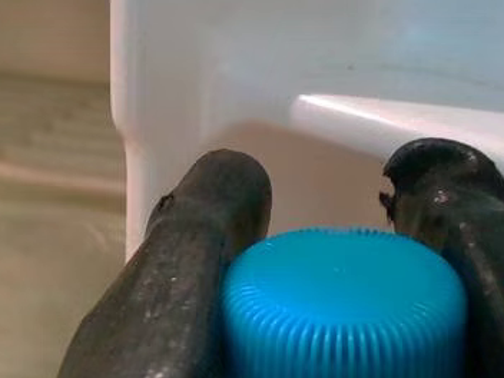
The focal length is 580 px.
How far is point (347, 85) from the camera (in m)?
0.117
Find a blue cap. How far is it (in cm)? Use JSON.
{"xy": [347, 320], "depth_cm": 6.0}
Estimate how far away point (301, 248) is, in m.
0.074
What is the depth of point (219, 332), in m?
0.063
